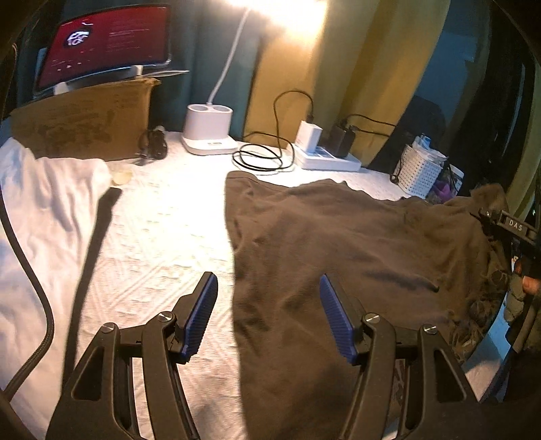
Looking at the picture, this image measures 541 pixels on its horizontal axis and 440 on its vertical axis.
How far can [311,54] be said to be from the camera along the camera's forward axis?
274 mm

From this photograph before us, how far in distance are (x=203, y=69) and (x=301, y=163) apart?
26.8cm

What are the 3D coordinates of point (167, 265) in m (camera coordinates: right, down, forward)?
(-0.089, 0.037, 0.166)

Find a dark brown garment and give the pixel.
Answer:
(355, 237)

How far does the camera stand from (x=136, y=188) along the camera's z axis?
0.740ft

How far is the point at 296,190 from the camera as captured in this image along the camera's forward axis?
28.7 centimetres

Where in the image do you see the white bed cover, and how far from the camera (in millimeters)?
(162, 230), 192 millimeters

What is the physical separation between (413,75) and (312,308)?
0.501 m

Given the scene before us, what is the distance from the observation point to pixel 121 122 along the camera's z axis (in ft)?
0.729

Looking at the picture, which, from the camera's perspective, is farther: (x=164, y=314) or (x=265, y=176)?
(x=265, y=176)

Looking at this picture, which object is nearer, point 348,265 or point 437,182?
point 348,265

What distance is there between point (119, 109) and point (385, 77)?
0.513m

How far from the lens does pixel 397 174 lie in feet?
1.603

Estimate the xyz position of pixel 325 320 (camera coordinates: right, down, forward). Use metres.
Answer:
(0.045, 0.076, 0.148)

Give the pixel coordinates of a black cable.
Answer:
(30, 277)

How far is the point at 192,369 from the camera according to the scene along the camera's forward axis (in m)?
0.111

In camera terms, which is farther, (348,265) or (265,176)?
(265,176)

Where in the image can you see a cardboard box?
(84,125)

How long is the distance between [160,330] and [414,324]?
237mm

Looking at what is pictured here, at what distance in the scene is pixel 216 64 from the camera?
28.7cm

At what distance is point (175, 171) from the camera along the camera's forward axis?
275 mm
